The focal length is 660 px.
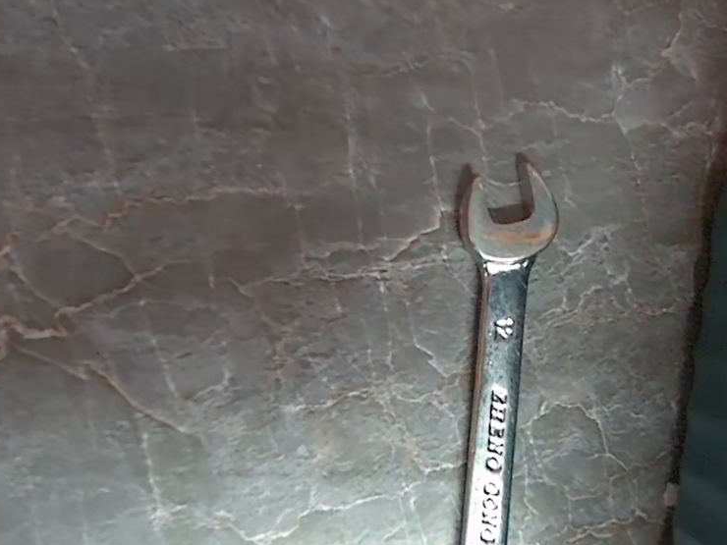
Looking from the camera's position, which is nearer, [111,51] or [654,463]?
[111,51]

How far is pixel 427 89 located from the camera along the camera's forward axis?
0.175 meters

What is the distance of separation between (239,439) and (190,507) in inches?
0.76

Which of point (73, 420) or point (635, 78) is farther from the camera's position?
point (635, 78)

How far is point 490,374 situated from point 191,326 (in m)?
0.078

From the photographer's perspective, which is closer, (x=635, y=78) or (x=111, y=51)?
(x=111, y=51)

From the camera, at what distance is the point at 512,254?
176 mm

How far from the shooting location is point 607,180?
183mm

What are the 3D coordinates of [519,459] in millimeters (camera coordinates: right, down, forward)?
(44, 49, 180)

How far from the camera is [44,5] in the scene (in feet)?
0.532

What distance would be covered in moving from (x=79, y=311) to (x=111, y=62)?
0.180ft

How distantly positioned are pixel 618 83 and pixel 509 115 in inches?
1.35

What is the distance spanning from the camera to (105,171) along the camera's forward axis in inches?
6.46

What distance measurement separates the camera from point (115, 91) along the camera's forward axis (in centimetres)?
16.4

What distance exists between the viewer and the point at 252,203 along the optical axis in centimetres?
16.9

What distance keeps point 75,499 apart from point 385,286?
0.088 m

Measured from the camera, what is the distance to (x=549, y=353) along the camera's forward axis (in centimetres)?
18.1

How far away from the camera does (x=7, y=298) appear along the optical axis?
6.34 inches

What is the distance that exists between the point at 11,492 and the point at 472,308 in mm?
118

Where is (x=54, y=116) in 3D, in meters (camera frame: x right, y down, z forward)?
(-0.069, -0.033, 0.163)

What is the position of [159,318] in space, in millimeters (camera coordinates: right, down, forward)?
(-48, 11, 166)
